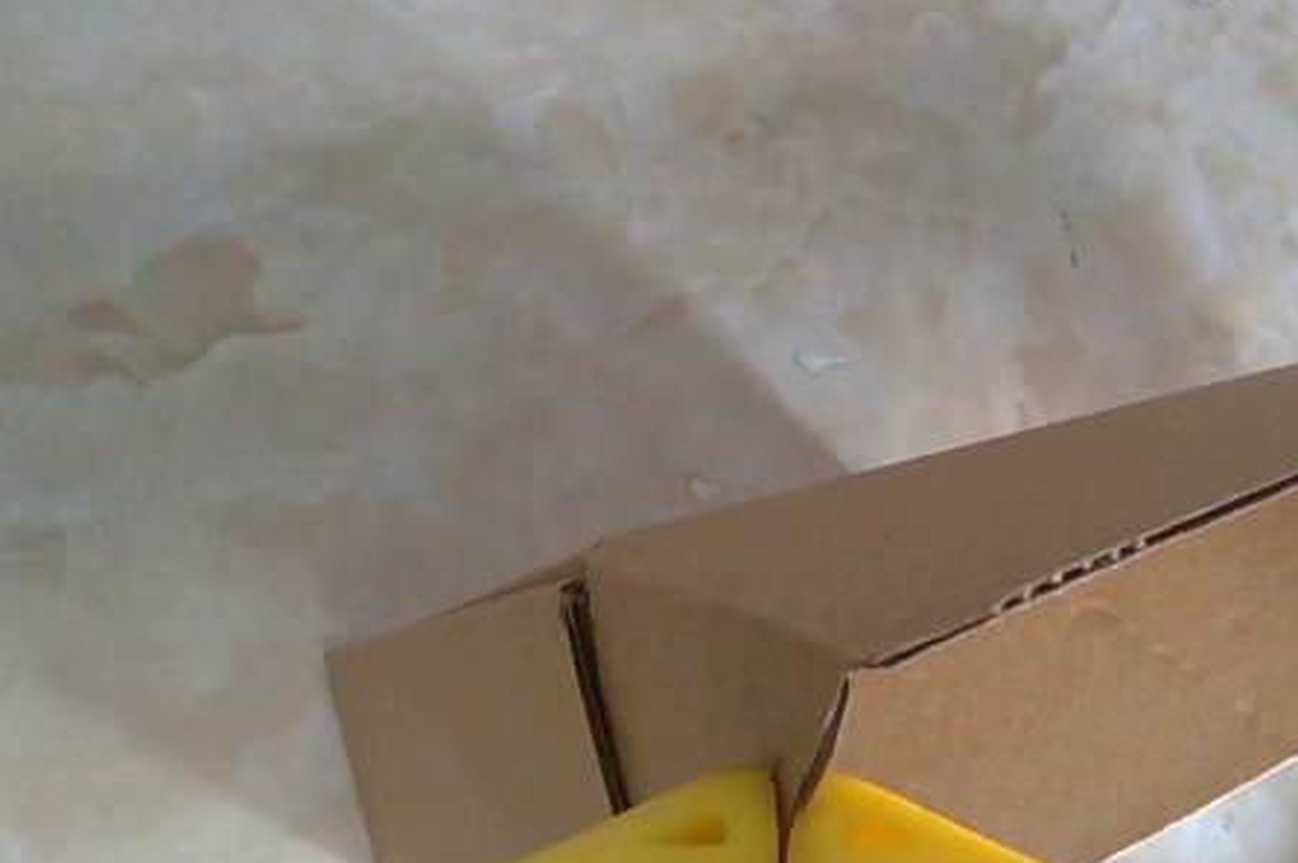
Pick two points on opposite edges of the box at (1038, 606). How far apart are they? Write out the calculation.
Actual size ≈ 5.8 cm
Endpoints: (997, 442), (1101, 857)
Apparent size = √((1101 - 997)² + (857 - 442)²) = 428 px
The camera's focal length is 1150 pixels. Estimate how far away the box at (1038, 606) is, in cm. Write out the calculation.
Depth = focal length × actual size / apparent size = 1150 × 5.8 / 428 = 15.6 cm
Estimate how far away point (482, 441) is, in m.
0.273
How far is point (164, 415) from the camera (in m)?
0.241
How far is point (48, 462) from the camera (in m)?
0.228
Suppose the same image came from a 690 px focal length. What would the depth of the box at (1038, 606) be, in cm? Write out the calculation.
Depth = focal length × actual size / apparent size = 690 × 5.8 / 428 = 9.4 cm
